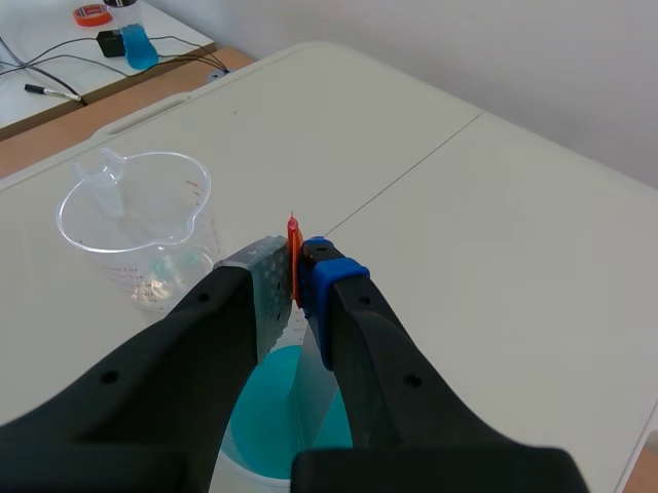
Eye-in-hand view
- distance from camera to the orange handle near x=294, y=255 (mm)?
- 125 millimeters.
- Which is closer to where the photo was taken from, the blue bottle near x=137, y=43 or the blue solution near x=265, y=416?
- The blue solution.
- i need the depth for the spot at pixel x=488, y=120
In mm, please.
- 444 millimeters.
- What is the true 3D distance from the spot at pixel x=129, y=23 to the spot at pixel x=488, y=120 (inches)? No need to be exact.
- 32 inches.
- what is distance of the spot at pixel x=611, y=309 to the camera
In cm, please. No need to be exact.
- 30 centimeters.
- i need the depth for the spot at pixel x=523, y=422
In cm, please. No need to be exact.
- 25 centimeters.
